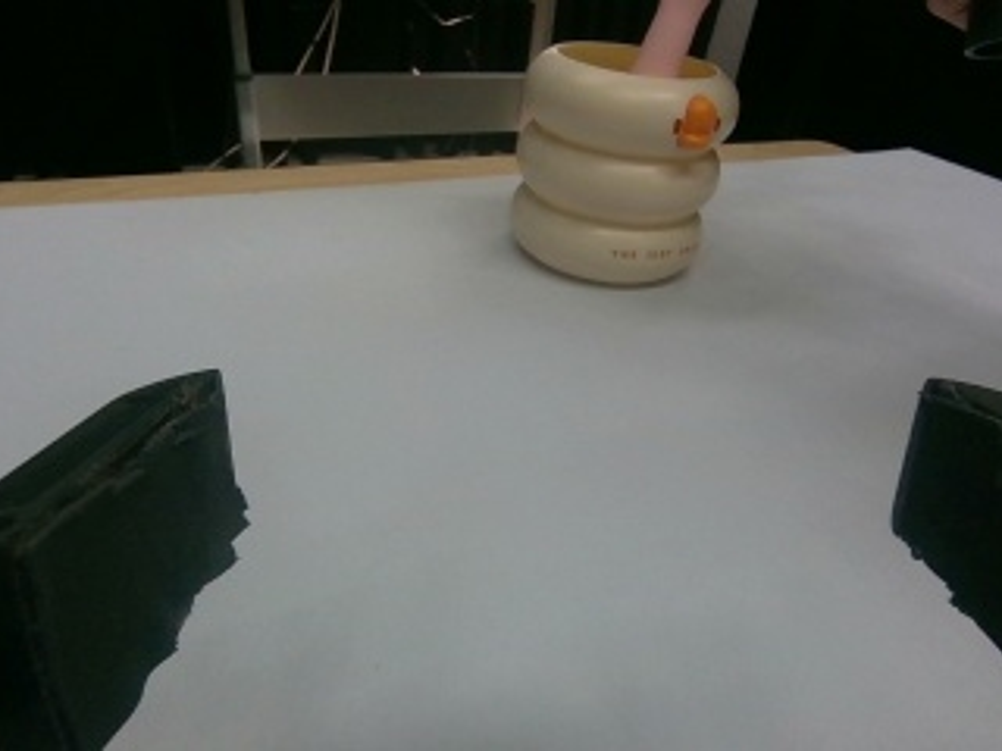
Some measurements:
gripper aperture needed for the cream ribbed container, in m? 0.094 m
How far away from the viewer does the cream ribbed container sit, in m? 0.296 m
